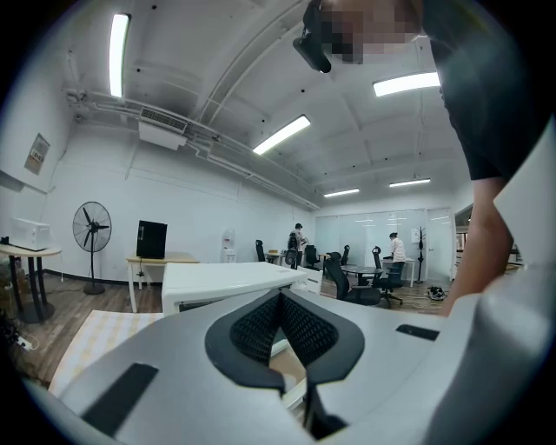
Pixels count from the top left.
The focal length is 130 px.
Distance of pixel (376,281) from camera < 3.5 m? Return JSON.
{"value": true}
I need the actual distance from pixel (233,222) to pixel (361,259), not the on-screen one. [meters] Roughly is fine. Return JSON.
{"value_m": 4.5}
How far is pixel (254,220) from me, looking through this camera (meters)? Roughly is fine. Return JSON.
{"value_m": 3.8}
Tell me the distance from the camera to pixel (233,222). [meters] Roughly is fine. Return JSON.
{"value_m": 3.3}
